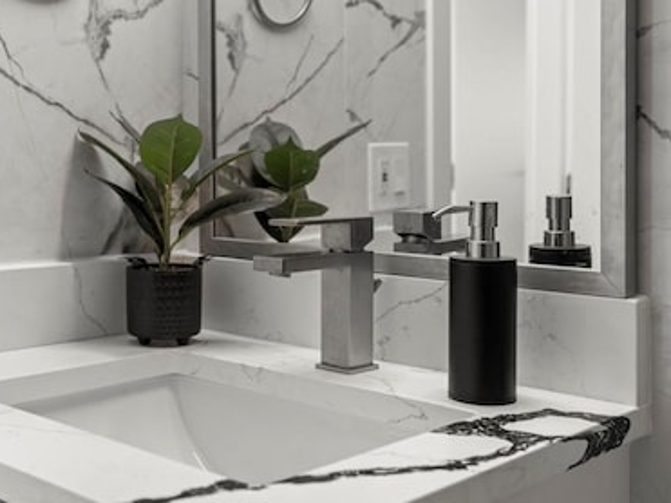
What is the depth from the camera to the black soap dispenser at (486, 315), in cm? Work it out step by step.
Edges: (482, 201), (482, 406)
Physical span across the view ≈ 21.1 cm
Span in pixels = 406 - 201 = 205 px
Focal length ≈ 980 px
Depth = focal length * physical span / span in pixels = 980 * 21.1 / 205 = 100.9 cm
